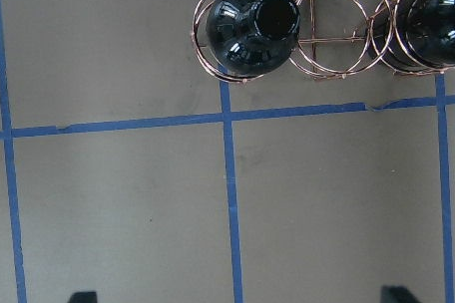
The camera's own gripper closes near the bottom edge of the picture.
### How far apart are the jaw tips and the inner bottle at pixel 250,23?
A: 16.0 centimetres
B: 9.4 centimetres
A

### Could you estimate how far the outer bottle at pixel 454,23 is from the fingertips of the gripper?
A: 9.2 centimetres
B: 28.8 centimetres
C: 16.2 centimetres
B

